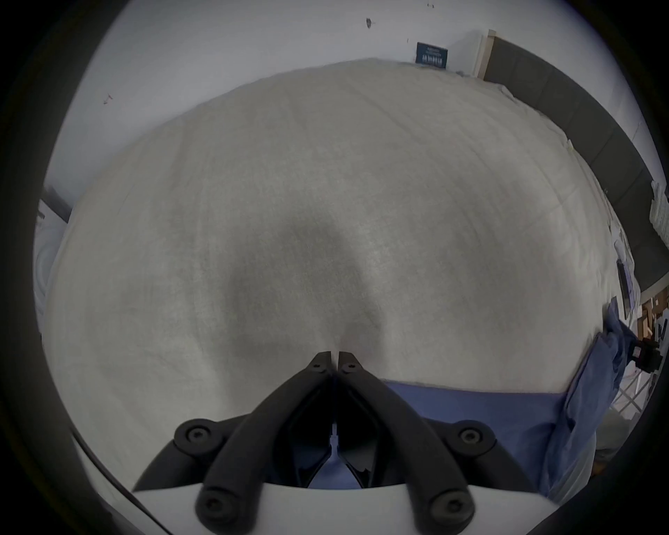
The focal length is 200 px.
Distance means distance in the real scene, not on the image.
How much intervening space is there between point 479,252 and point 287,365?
17.2cm

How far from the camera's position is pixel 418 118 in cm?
21.9

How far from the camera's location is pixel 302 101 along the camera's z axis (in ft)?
0.82

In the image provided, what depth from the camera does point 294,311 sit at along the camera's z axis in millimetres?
126

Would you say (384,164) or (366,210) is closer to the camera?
(366,210)

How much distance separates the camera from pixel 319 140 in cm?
19.5

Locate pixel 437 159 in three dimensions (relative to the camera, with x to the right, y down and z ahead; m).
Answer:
(0.115, -0.123, 0.181)

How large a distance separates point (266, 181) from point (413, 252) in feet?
0.48

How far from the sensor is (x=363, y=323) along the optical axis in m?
0.12

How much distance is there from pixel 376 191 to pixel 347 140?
87mm

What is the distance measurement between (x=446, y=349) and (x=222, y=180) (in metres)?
0.26

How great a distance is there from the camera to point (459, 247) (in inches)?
5.53

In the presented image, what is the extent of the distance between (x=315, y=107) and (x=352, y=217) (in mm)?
227

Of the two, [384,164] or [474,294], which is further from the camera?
[384,164]

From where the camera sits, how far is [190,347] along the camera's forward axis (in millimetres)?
116

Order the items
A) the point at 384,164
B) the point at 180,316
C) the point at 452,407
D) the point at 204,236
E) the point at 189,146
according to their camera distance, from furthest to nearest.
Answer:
the point at 189,146 → the point at 384,164 → the point at 204,236 → the point at 180,316 → the point at 452,407

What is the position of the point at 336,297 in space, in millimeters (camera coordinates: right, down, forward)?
(1, 20, 129)

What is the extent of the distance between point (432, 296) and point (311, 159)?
0.17m

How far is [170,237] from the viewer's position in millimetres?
154

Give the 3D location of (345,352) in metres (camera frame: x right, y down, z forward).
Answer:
(0.006, 0.050, 0.110)

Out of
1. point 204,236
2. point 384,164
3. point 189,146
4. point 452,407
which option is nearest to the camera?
point 452,407

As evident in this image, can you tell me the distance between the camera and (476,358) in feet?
0.36

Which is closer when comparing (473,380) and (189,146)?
(473,380)
